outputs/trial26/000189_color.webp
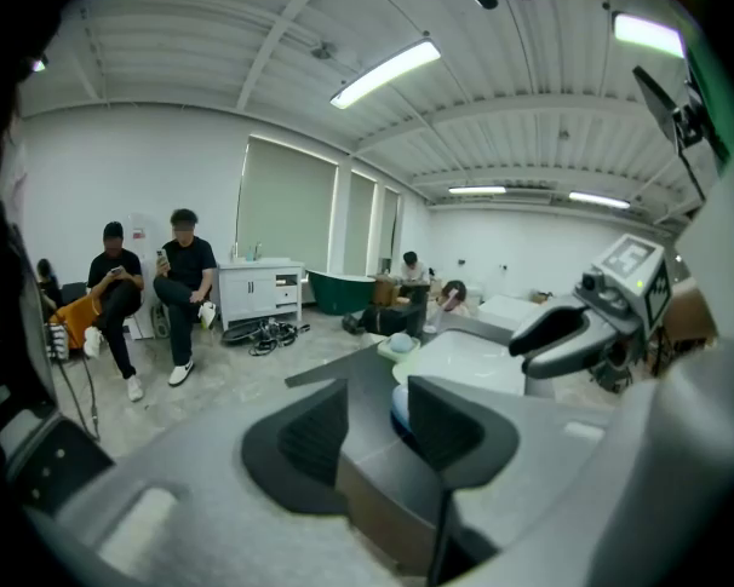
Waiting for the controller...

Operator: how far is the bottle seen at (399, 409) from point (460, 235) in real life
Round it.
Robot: 17 ft
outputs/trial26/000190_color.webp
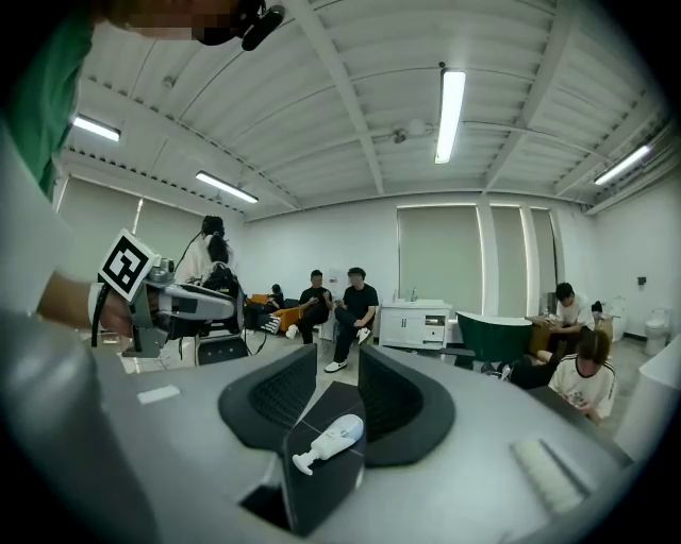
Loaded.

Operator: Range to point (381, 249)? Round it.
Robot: 9 ft
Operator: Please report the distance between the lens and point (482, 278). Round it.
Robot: 7 ft
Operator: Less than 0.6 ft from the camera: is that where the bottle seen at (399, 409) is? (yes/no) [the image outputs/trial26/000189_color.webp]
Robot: No
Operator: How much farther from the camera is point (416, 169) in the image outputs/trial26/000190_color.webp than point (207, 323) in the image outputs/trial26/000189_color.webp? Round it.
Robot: 4 ft
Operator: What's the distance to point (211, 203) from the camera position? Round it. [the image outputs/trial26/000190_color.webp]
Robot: 10 ft
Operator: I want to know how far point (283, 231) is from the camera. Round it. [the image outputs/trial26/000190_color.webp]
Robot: 12 ft
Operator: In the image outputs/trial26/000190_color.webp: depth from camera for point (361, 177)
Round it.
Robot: 8 ft
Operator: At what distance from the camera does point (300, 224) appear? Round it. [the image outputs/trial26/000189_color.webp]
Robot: 9 ft
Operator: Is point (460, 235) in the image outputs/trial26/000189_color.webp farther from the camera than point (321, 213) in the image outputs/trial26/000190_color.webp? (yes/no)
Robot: Yes
